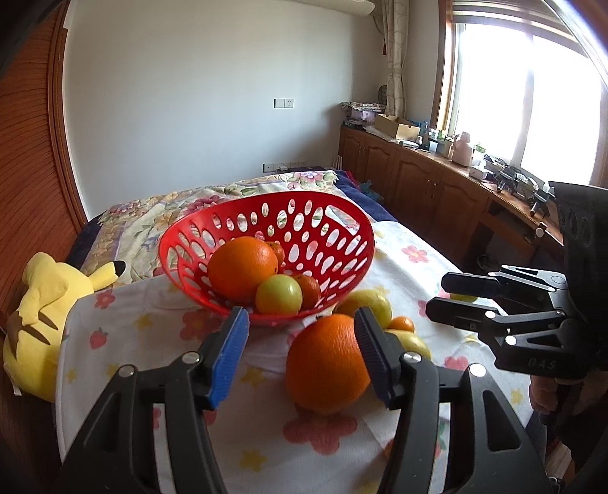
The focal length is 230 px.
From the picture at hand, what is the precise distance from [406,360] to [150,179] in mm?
2109

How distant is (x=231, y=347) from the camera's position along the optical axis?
0.276 feet

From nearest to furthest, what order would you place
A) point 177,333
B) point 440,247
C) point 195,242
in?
1. point 177,333
2. point 195,242
3. point 440,247

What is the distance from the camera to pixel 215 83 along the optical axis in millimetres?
1352

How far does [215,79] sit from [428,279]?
189.7 cm

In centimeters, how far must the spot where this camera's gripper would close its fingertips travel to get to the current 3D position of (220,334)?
5.5

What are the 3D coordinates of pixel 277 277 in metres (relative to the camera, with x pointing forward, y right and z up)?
(0.238, -0.026, -0.026)

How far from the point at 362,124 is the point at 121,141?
2.027m

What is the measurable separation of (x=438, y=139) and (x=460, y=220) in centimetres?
72.8

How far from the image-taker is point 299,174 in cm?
132.7

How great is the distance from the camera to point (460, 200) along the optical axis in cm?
110.3

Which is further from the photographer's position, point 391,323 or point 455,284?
point 391,323

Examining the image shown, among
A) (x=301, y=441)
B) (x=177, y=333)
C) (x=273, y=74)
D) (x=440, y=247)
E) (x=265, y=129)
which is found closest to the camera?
(x=301, y=441)

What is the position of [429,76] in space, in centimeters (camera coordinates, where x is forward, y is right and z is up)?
(126.4, 102.2, 141.0)

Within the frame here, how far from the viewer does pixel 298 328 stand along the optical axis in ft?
0.880

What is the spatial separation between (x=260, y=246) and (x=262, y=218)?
0.100 meters

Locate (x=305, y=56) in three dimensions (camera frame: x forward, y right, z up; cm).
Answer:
(144.8, 2.5, 163.9)

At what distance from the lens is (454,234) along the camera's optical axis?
47.34 inches

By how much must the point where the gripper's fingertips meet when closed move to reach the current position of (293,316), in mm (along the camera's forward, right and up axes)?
(50, -7, -16)

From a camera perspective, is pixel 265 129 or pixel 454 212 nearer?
pixel 454 212

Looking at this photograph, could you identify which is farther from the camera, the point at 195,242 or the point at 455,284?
the point at 195,242

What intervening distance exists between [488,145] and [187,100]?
2.202m

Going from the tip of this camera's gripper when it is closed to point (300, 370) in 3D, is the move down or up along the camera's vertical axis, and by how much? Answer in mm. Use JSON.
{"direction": "down", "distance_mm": 57}

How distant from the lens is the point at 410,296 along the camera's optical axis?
315mm

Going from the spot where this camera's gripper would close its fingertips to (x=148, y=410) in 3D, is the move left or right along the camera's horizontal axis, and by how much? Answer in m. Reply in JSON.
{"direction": "left", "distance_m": 0.050}

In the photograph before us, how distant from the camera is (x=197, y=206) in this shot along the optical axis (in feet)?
3.342

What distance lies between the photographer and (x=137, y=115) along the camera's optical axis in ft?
4.012
